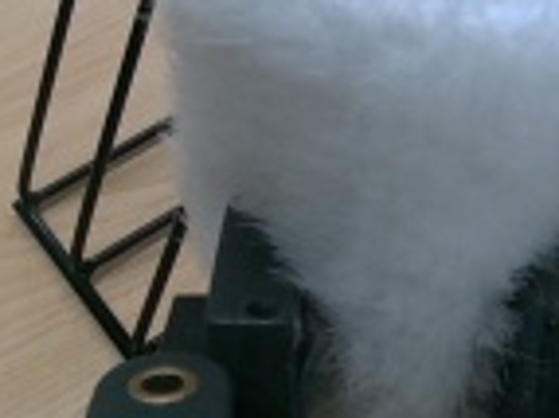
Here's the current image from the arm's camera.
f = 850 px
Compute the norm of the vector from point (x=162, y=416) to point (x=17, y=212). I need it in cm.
19.3
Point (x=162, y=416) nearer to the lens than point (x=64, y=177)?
yes
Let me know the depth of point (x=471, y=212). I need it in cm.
8.3
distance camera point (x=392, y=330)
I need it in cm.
8.7
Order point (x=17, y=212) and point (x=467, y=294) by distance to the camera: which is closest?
point (x=467, y=294)
